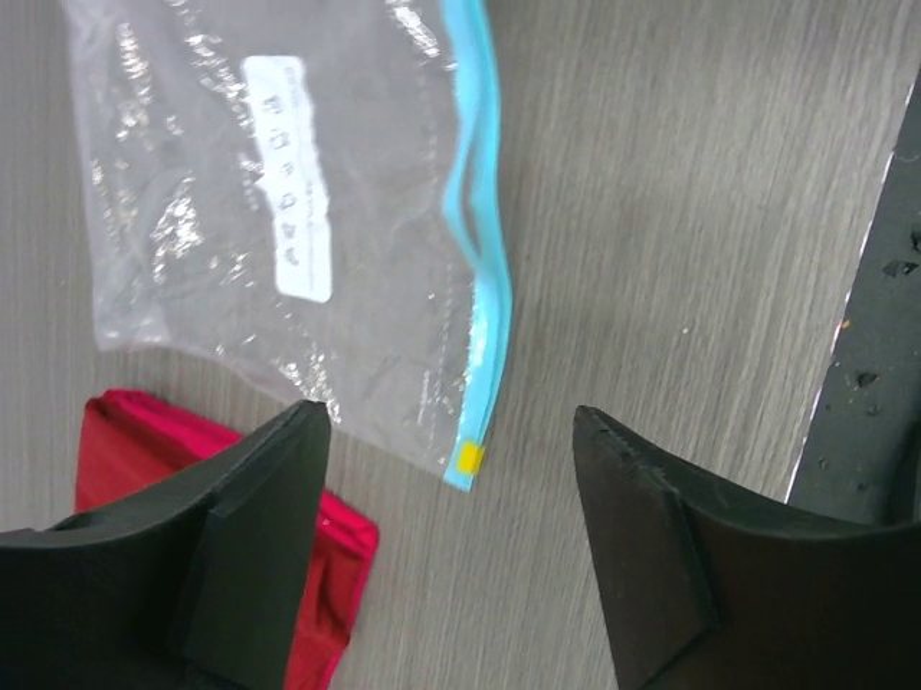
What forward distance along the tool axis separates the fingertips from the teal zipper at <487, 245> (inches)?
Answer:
5.5
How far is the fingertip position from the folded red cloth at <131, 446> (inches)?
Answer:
11.3
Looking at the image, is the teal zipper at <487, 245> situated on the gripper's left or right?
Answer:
right
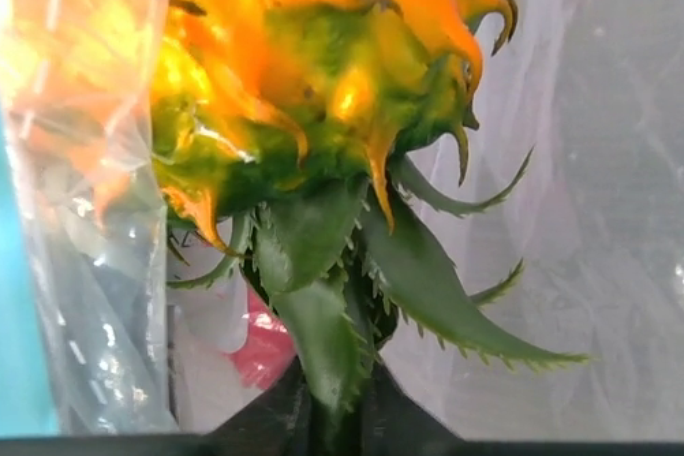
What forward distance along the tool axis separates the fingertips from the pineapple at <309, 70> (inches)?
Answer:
1.0
